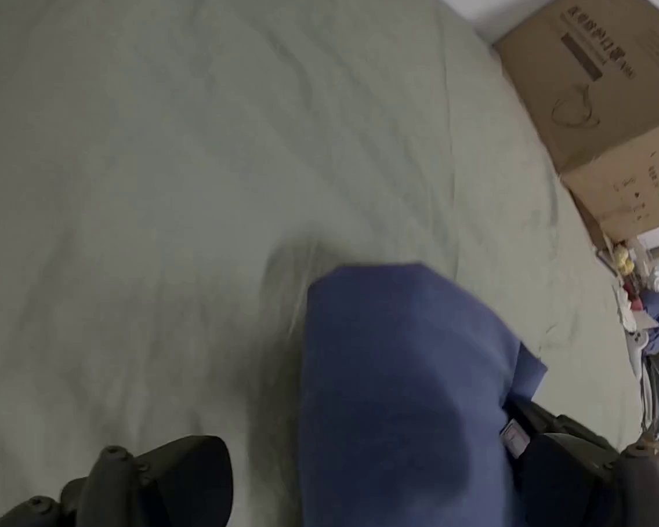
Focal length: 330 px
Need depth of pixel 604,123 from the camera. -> 50.1 centimetres
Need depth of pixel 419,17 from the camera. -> 47.2 centimetres
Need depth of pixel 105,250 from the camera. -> 11.8 centimetres
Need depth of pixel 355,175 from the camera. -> 21.2 centimetres
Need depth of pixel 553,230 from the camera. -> 41.3 centimetres
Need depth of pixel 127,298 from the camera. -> 11.6 centimetres
